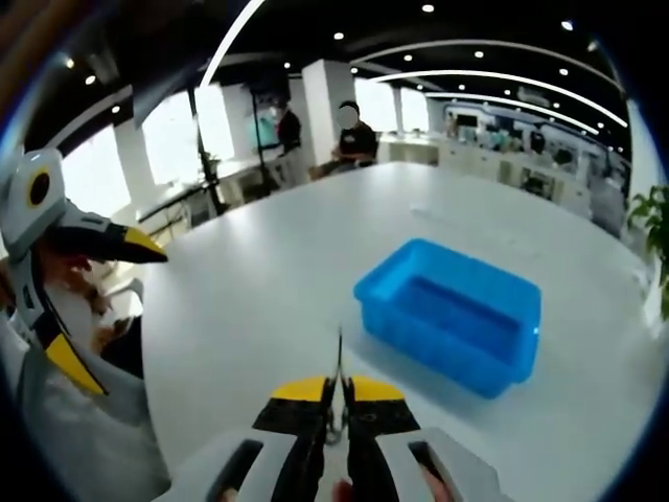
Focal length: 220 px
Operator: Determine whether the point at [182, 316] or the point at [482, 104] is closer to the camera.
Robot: The point at [182, 316].
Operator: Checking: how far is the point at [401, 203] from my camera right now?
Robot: 51.7 cm.
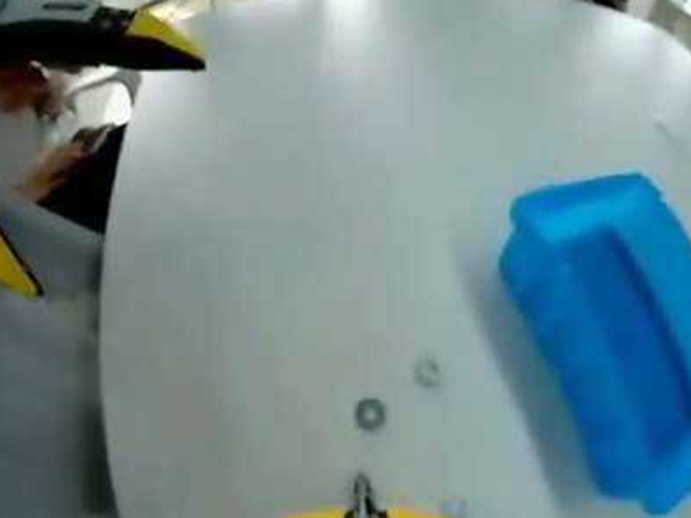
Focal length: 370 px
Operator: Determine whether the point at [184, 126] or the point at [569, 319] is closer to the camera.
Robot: The point at [569, 319].
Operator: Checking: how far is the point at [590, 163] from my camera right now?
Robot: 26.2 cm.
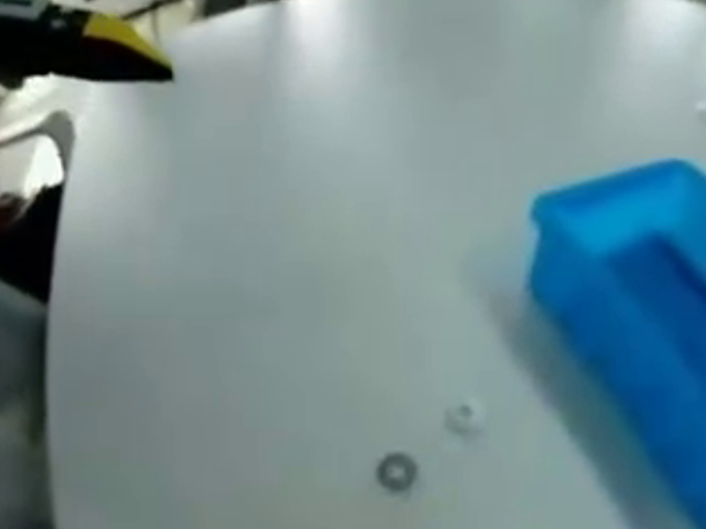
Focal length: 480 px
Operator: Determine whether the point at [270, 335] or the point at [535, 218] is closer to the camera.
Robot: The point at [535, 218].
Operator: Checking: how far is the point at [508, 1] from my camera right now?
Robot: 57.7 cm.
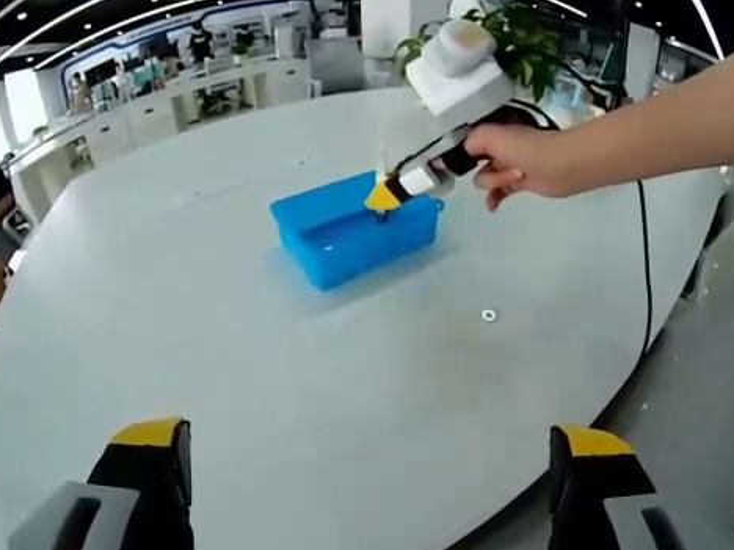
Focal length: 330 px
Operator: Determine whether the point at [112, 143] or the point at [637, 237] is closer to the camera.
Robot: The point at [637, 237].
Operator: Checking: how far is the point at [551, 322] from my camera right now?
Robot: 29.6 cm.
